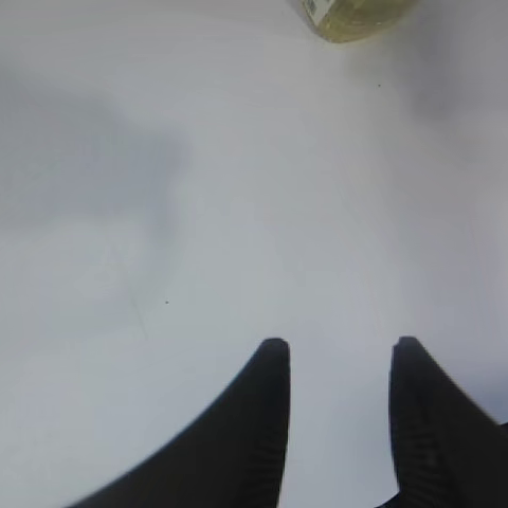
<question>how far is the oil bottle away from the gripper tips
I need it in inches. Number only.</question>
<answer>8.2</answer>
